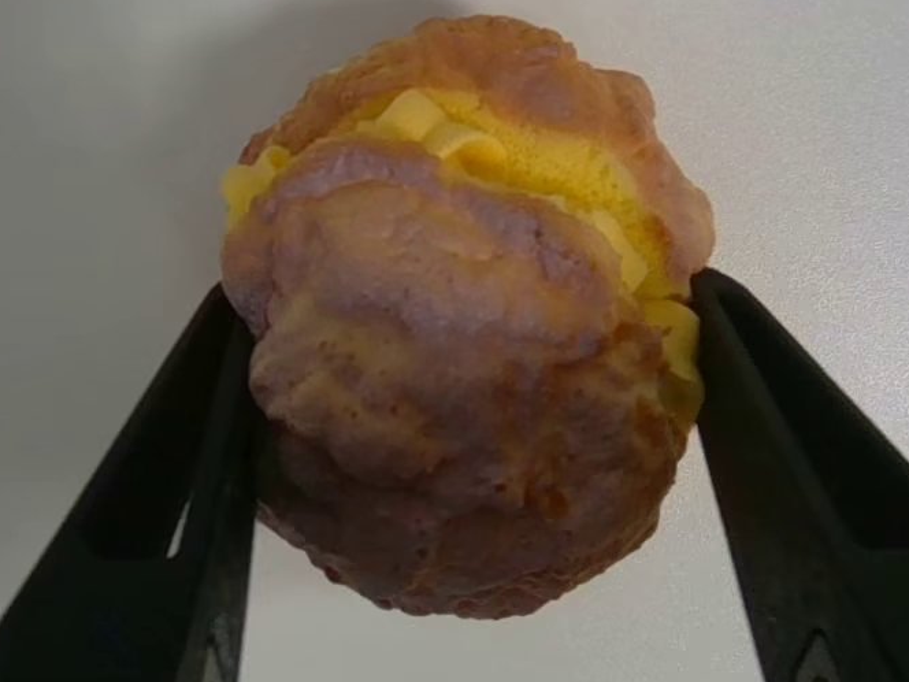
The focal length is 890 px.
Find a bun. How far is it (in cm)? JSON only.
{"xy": [466, 318], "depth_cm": 8.7}
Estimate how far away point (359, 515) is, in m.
0.10
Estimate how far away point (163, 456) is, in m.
0.09
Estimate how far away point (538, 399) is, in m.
0.09
